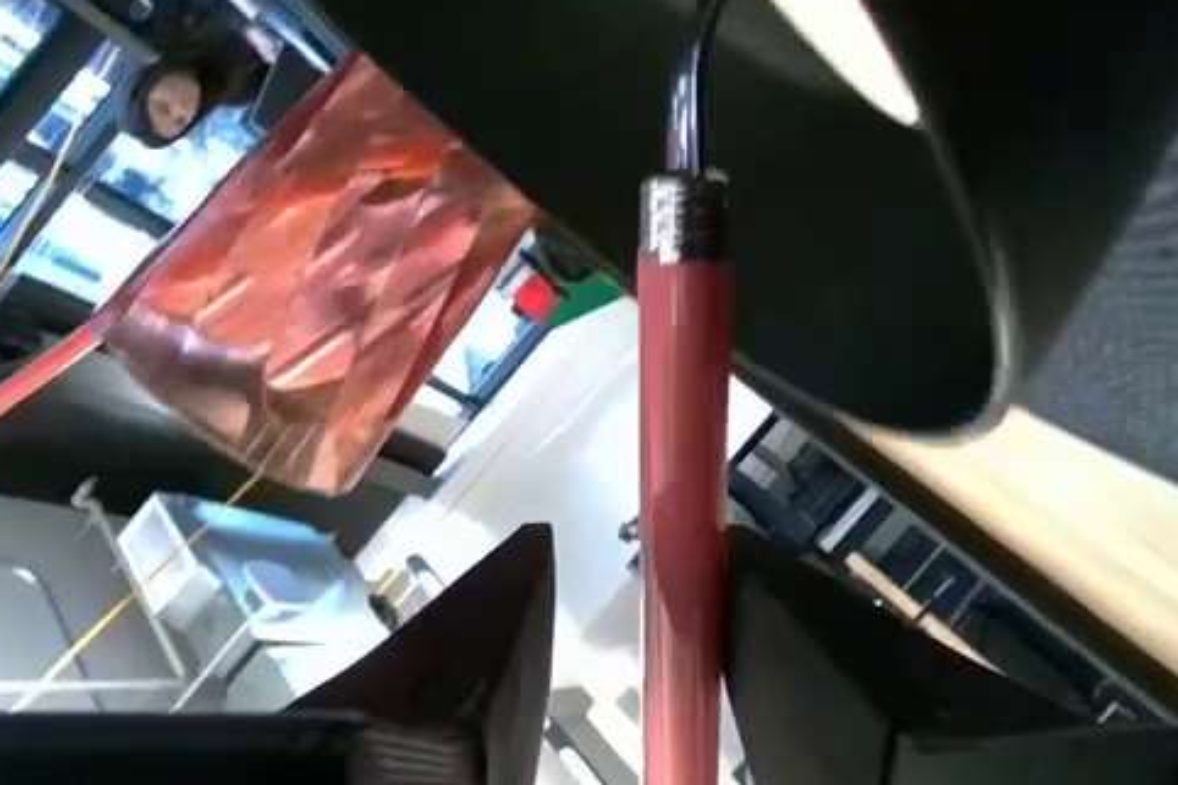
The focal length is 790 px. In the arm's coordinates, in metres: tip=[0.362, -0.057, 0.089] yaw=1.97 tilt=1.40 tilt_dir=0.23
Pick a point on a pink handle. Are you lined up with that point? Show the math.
Pink handle: pixel (678, 485)
Going straight down, the gripper lands at: (1146, 48)
Error right in the image ≈ -0.007 m
Error up in the image ≈ 0.013 m, ignoring height (the point only appears below the landing spot because of the viewpoint)
Image right, in the arm's axes = (cos(yaw), sin(yaw)) = (cos(1.97), sin(1.97)) = (-0.389, 0.921)
Image up, in the arm's axes = (-sin(yaw), cos(yaw)) = (-0.921, -0.389)
Move = error right × image right + error up × image up = -0.007 × (-0.389, 0.921) + 0.013 × (-0.921, -0.389) = (-0.009, -0.012) m
New position = tip + move = (0.362, -0.057) + (-0.009, -0.012) = (0.353, -0.069) m
Length of the move = √((-0.009)² + (-0.012)²) = 0.015 m
Lined up (within 0.02 m)? 0.015 < 0.02, so yes
